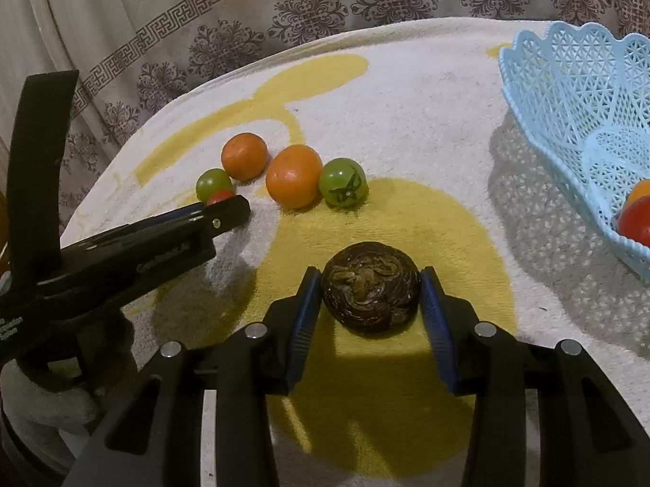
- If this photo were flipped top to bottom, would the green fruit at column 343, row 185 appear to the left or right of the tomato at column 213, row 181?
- Right.
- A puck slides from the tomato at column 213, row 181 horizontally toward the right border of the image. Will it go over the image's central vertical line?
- Yes.
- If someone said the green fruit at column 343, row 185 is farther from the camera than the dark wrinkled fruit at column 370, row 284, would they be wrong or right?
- Right.
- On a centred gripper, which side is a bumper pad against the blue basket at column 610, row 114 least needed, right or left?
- Left.
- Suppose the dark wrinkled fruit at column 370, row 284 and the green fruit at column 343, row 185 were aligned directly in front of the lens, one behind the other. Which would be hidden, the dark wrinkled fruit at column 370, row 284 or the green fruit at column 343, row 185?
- The green fruit.
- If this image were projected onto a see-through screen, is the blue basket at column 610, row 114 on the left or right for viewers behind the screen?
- Left.
